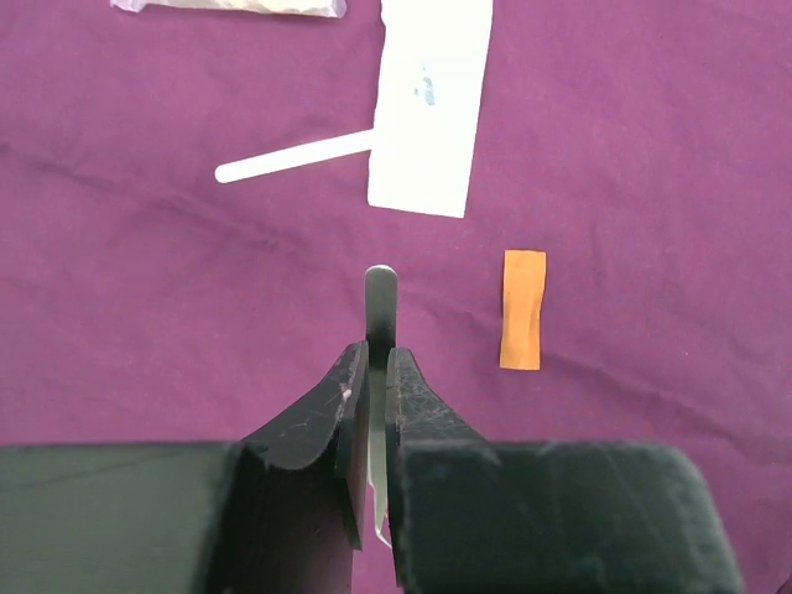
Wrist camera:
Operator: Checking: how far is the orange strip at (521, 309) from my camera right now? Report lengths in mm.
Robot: Approximately 247 millimetres.
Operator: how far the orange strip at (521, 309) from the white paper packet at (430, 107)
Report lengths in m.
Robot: I'd say 0.111 metres.
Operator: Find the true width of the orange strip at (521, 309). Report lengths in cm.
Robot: Close to 1.9 centimetres.
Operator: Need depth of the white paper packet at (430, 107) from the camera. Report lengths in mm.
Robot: Around 238 millimetres.
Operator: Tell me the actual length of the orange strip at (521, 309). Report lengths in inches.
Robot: 2.4 inches.
